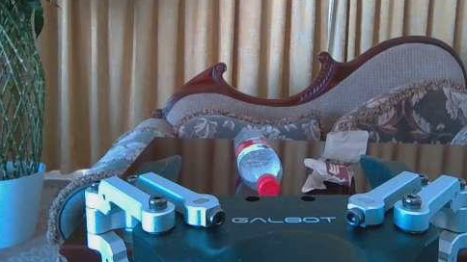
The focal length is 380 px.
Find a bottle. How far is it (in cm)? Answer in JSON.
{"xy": [258, 162], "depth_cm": 61.8}
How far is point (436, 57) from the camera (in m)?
2.020
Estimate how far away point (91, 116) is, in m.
2.514
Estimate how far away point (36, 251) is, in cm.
176.8
